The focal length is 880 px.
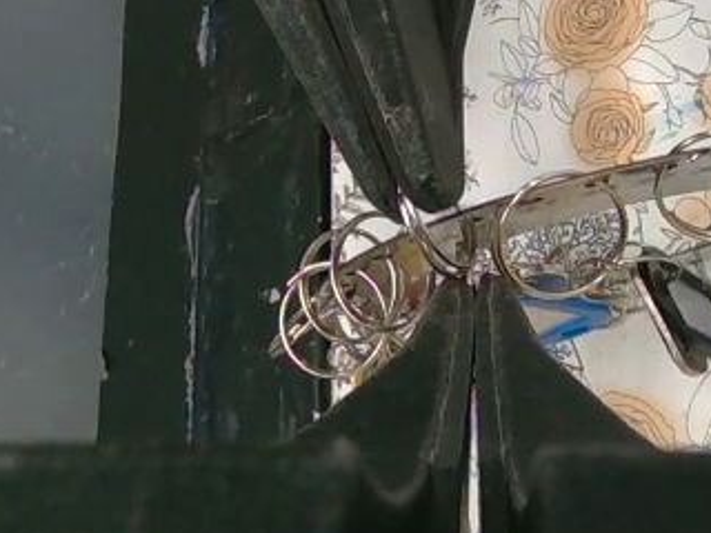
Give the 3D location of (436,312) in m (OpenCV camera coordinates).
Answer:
(0.012, 0.006, 0.123)

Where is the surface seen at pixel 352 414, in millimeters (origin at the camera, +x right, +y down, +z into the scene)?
(0, 15, 90)

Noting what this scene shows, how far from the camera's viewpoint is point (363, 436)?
0.274 ft

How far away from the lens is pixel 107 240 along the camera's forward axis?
1.382 feet

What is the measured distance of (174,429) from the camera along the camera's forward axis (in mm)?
375

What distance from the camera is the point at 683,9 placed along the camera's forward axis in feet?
0.882

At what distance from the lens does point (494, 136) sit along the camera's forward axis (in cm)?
30.6

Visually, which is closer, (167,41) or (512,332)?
(512,332)

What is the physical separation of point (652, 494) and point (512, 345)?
7.6 centimetres

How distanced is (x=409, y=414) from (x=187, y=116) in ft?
1.096

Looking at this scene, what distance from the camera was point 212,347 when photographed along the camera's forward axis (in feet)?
1.216

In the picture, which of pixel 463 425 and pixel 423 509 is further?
pixel 463 425

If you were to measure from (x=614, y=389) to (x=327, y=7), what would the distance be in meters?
0.180

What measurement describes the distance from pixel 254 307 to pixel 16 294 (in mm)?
156

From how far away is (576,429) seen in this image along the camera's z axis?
8.2cm

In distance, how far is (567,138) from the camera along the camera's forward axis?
0.288 meters

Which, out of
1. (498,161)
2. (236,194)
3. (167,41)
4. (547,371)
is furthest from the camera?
(167,41)
